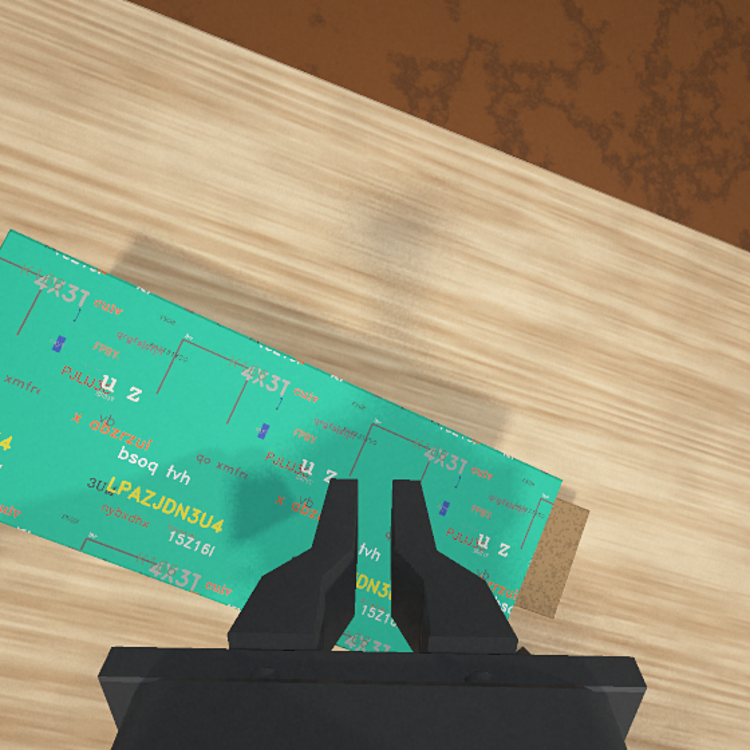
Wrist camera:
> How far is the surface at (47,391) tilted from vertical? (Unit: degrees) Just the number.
90
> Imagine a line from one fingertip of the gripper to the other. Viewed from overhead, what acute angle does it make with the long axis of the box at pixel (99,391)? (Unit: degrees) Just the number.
23
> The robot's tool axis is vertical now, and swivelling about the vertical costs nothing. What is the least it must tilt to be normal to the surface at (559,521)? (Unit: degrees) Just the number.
0
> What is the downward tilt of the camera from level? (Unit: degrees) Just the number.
79
